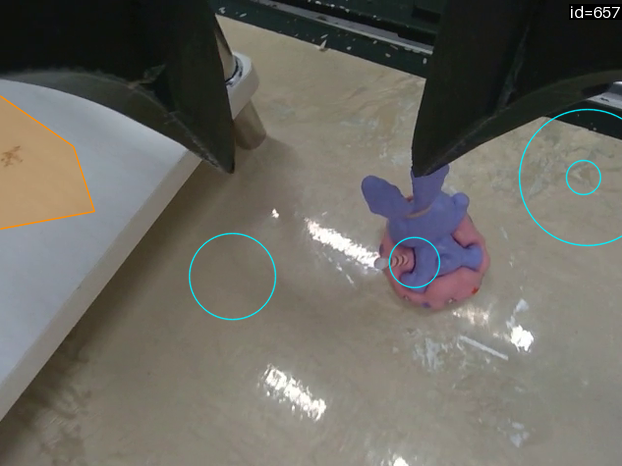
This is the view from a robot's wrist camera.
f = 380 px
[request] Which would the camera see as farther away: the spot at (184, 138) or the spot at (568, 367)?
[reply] spot at (568, 367)
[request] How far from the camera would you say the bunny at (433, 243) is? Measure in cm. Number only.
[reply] 22.1
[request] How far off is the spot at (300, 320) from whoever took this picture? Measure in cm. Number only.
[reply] 23.3
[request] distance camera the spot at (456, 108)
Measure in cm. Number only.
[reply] 10.4
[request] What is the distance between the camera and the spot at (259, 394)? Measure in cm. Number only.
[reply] 22.0
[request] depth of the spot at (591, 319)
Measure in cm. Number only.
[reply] 20.7
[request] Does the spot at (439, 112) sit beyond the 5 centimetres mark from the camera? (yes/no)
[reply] yes
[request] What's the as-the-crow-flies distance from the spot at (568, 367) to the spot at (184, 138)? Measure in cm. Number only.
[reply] 21.7
